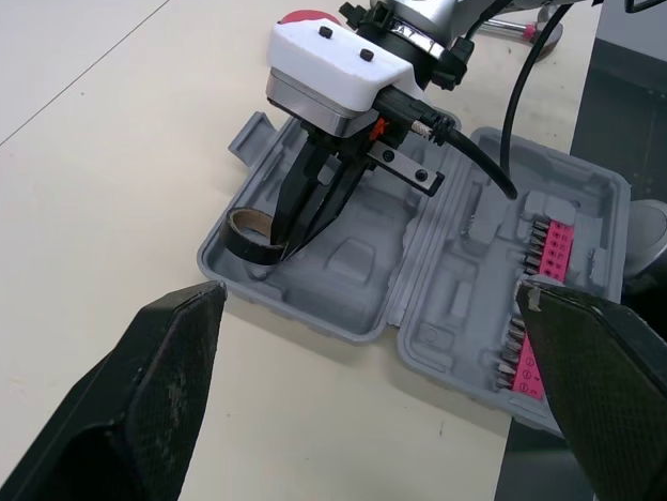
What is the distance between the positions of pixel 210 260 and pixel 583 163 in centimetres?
26.9

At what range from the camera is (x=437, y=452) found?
227 mm

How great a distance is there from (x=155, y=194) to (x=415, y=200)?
180mm

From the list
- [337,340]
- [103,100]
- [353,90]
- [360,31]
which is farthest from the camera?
[103,100]

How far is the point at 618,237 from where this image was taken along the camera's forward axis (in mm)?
275

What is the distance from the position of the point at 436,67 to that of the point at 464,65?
15 mm

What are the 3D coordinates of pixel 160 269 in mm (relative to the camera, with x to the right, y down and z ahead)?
(-108, 12, 264)

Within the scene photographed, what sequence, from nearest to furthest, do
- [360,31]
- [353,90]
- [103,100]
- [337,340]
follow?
[353,90] < [360,31] < [337,340] < [103,100]

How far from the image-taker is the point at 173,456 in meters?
0.07

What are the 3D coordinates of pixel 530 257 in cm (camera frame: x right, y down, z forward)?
(12.8, 0.5, 27.0)

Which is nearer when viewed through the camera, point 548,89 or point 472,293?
point 472,293

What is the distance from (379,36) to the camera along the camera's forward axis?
0.678ft

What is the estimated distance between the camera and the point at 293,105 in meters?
0.17

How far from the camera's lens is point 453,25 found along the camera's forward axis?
207 millimetres

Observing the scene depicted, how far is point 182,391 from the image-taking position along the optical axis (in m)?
0.07

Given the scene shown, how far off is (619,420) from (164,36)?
1.407ft

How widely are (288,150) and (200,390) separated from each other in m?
0.24

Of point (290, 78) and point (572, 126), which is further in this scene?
point (572, 126)

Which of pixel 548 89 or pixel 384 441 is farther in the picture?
pixel 548 89

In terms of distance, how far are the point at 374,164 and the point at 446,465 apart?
0.17m

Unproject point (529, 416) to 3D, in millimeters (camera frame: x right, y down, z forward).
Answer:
(103, 88, 218)

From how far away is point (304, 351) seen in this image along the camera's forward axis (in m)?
0.25

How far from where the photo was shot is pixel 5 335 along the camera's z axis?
0.792 feet
